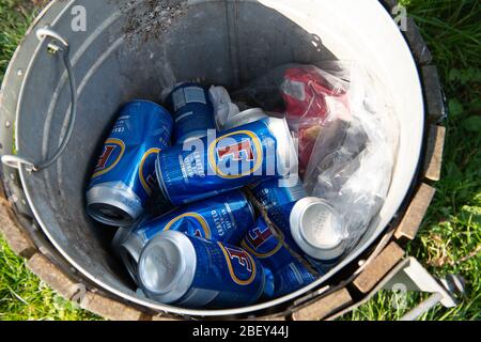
Comparing the white can lid at x=167, y=266 with the red plastic packaging, the nearer to the camera is the white can lid.
The distance separating the blue beer can at x=227, y=160 and the red plastic packaging at x=312, y=105 is roughly 15.4 cm.
The distance of the metal bracket at x=422, y=283 from the crushed blue can at x=190, y=222 is about 23.4 cm.
The range from the camera to the crushed blue can at x=190, y=222 is 79.4 cm.
The camera is separated from point x=29, y=150 by 75.0 cm.
The camera sees the blue beer can at x=227, y=160 at a depth of 78.8 cm.
Looking through the camera, the metal bracket at x=422, y=283 is about 72.3 cm away.
